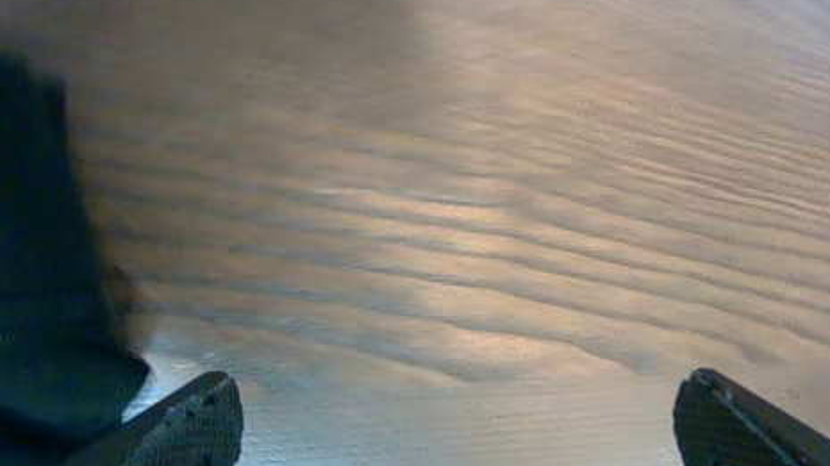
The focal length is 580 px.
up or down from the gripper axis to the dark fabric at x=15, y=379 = Down.
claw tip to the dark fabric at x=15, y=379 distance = 112 millimetres.
